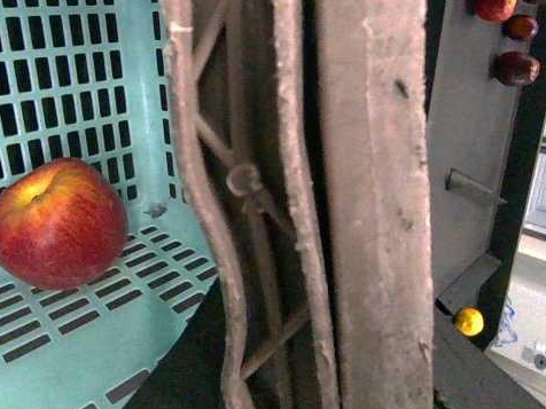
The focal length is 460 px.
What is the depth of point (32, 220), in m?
0.262
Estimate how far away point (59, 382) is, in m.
0.235
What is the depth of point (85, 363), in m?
0.245
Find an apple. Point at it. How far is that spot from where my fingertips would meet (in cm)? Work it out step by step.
Where the fingertips would meet: pixel (299, 239), depth ≈ 10.2 cm
Apple: pixel (57, 222), depth ≈ 26.7 cm
Ahead = object depth − fingertip depth = 26.7 − 10.2 = 16.5 cm
Right of the fingertips ≈ -12.7 cm
Down from the fingertips ≈ 2.5 cm
Total distance = √(ahead² + right² + down²) = √(16.5² + (-12.7)² + 2.5²) = 21.0 cm
